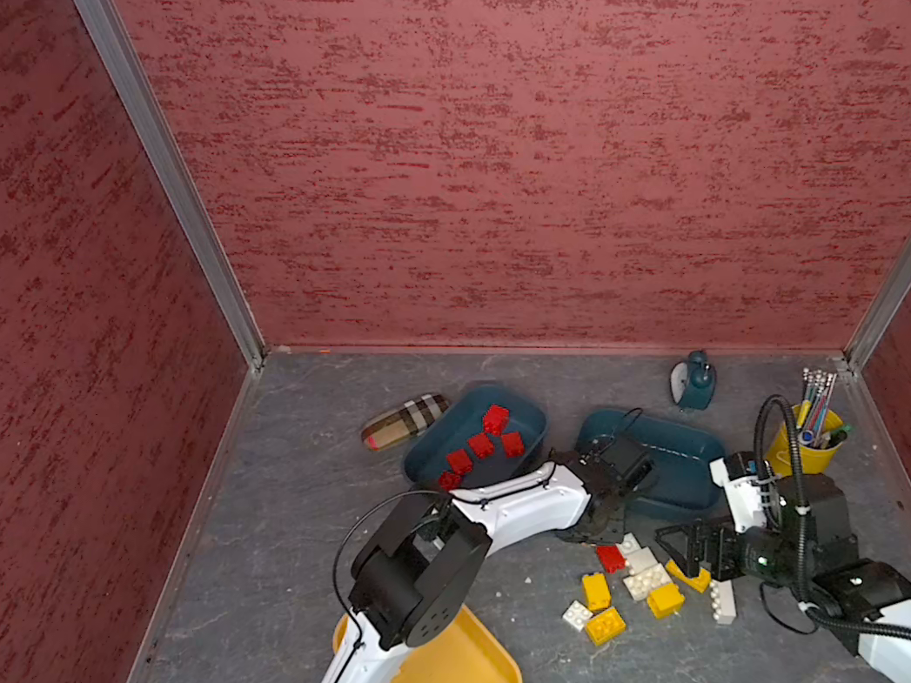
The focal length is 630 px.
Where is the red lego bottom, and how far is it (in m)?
(496, 418), 1.098 m
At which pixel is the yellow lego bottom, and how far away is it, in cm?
(604, 627), 88.8 cm
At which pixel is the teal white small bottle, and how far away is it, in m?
(693, 381), 1.103 m
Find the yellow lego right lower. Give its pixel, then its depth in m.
(666, 599), 0.899 m
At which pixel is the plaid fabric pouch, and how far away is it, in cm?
(403, 421), 109.6 cm
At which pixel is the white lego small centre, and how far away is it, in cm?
(577, 614), 89.5 cm
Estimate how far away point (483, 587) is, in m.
0.931
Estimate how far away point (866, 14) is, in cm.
82.0
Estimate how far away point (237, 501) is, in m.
1.032
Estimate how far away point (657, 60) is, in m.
0.855
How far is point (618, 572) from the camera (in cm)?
94.4
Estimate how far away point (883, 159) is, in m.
0.979
